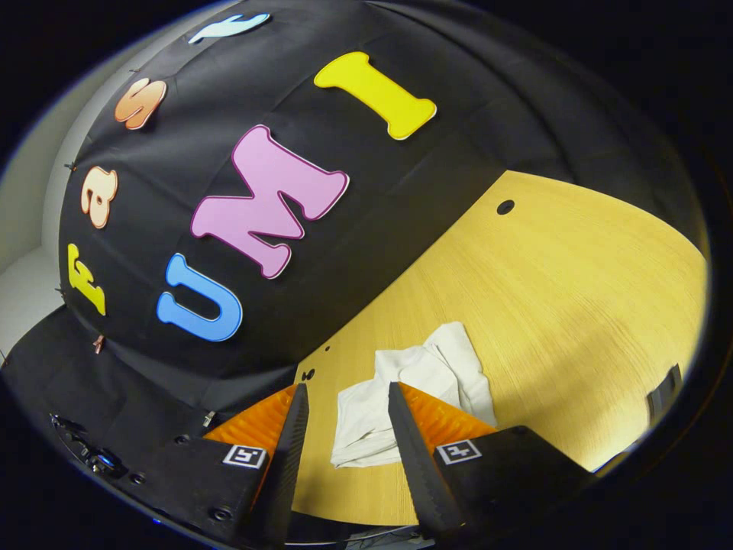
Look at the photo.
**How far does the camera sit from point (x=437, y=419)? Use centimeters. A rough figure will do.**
10

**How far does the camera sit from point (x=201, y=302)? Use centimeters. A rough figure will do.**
65

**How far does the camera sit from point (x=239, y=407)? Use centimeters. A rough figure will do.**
89

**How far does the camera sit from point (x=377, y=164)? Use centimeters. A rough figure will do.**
56

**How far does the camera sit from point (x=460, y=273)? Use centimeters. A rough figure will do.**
56

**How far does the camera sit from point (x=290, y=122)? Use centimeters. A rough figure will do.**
45

